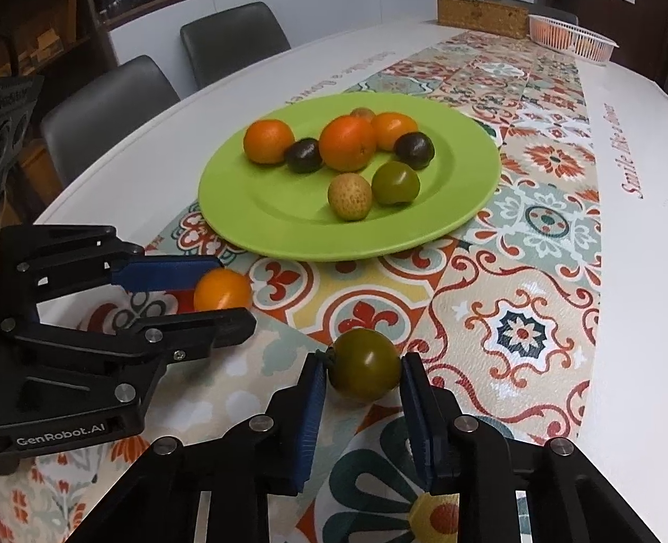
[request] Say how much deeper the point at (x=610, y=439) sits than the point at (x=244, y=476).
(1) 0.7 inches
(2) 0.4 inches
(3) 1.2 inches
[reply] 3
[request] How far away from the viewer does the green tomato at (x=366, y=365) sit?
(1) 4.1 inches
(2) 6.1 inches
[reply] 1
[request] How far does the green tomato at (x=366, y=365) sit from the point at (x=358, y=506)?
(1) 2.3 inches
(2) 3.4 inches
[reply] 1
